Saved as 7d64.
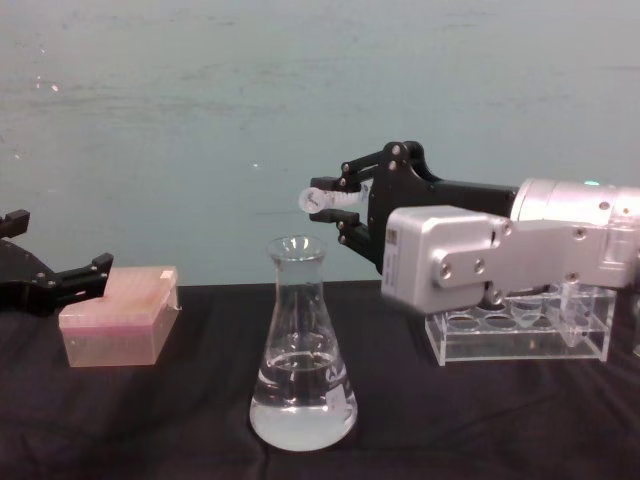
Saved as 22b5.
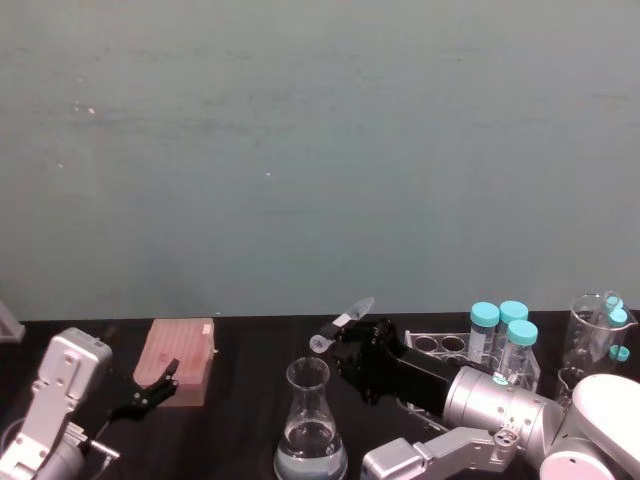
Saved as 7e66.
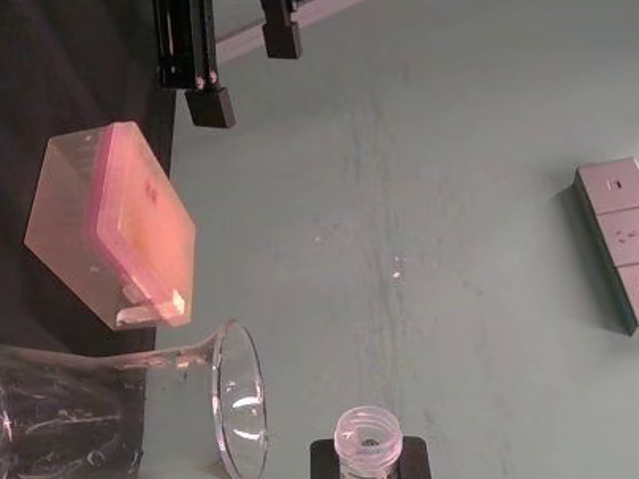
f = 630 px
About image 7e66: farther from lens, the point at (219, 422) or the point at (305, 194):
The point at (305, 194).
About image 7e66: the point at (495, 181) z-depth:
92.6 cm.
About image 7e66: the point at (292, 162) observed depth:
101.0 cm.
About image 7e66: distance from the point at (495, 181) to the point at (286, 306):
36.2 cm.
